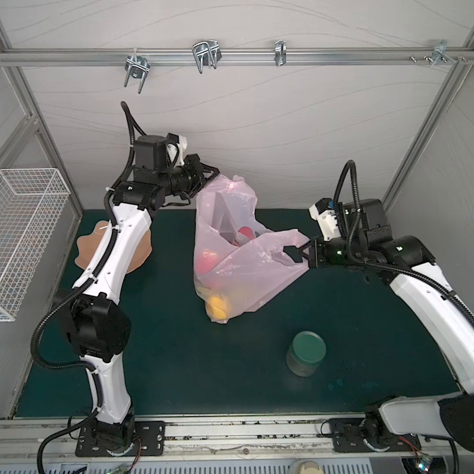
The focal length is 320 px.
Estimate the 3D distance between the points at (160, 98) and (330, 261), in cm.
65.7
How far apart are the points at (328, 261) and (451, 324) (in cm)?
25.1
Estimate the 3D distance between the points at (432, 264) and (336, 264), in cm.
18.1
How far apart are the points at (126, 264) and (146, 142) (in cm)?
23.7
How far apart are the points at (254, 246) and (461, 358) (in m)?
0.452
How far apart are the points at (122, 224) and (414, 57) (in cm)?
82.5
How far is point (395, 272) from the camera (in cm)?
50.6
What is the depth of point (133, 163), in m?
0.631
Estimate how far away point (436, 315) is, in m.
0.464
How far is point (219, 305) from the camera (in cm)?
89.8
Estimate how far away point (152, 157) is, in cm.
61.3
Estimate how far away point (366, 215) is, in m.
0.563
